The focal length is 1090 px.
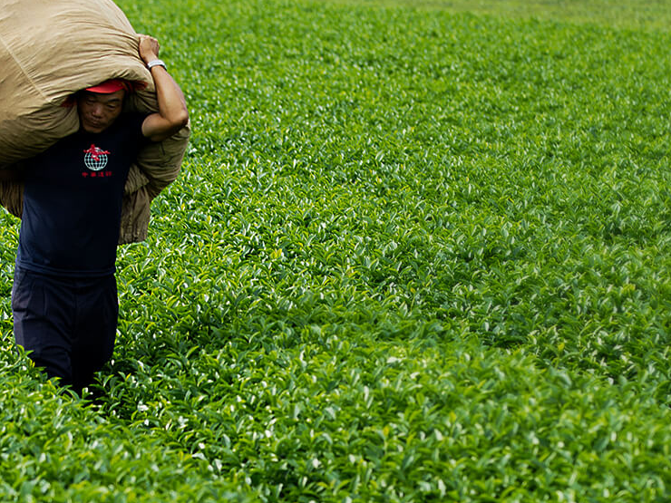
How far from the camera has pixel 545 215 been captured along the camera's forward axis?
26.3ft

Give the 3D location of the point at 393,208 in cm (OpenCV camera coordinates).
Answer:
(43, -32, 819)

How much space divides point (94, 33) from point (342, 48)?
8886 mm

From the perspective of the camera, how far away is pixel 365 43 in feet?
45.5

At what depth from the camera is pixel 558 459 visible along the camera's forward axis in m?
4.33

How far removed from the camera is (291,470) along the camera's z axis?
450 centimetres

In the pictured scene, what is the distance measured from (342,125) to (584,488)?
6569 mm

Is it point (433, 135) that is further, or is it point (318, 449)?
point (433, 135)

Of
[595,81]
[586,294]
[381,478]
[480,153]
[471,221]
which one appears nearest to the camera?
[381,478]

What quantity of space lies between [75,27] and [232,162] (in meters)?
4.42

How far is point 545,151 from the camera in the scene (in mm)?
9607

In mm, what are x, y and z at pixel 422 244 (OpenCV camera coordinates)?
(581, -51, 7321)

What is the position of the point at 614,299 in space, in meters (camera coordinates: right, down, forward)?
(1.67, 0.29, 6.55)

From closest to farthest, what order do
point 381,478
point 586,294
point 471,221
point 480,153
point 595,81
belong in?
point 381,478, point 586,294, point 471,221, point 480,153, point 595,81

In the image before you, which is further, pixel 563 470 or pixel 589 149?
pixel 589 149

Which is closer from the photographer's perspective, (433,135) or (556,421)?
(556,421)

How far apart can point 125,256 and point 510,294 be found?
7.88ft

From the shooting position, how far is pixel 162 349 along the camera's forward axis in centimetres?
560

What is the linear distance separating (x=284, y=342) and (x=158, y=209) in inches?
108

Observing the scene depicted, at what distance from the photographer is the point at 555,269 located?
7015 mm

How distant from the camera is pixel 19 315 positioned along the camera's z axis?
5.04m

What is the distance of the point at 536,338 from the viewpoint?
238 inches

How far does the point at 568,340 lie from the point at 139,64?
2.79 metres
